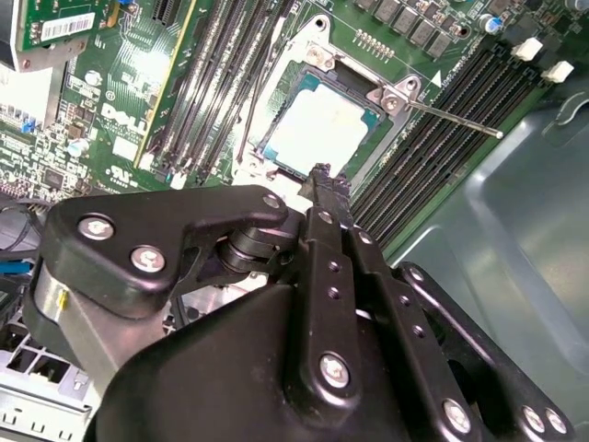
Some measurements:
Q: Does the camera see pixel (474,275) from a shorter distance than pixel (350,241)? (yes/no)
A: No.
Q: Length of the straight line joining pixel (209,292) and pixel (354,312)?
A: 24.2 centimetres.
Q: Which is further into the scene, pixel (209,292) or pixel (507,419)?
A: Pixel (209,292).
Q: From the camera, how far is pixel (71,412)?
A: 24.1 centimetres.
